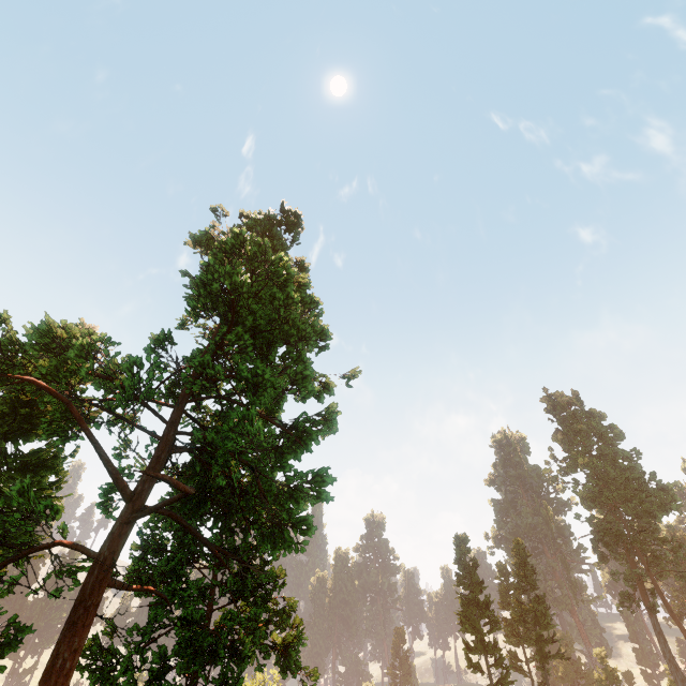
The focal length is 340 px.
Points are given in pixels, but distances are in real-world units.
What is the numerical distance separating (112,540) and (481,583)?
41443 mm

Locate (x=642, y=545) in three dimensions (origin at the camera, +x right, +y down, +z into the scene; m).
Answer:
(40.81, 27.52, 46.72)

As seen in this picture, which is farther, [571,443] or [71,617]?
[571,443]

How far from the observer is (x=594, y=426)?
5334 centimetres

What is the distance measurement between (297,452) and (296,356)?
5501 millimetres

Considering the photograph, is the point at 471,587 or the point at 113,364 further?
the point at 471,587

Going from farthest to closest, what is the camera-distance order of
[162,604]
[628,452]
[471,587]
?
[628,452], [471,587], [162,604]

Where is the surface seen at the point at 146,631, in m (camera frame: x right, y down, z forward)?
(-10.05, 14.76, 17.53)

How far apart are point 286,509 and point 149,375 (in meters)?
8.24

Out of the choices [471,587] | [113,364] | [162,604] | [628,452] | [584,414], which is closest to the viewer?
[113,364]

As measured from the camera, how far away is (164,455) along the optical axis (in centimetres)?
1448

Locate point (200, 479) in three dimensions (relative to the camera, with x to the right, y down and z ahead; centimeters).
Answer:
(-760, 732, 1836)

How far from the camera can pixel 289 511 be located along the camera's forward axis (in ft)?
47.1

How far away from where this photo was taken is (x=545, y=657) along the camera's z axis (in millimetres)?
38125

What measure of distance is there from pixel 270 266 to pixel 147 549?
1665cm

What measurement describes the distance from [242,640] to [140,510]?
7873mm

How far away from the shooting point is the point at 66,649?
383 inches

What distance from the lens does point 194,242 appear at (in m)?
20.4

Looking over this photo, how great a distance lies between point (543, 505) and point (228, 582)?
270 ft

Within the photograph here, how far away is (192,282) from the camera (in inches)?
875

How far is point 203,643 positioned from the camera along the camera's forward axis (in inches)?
586

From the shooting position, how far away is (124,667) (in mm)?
15055

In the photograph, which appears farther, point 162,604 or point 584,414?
point 584,414
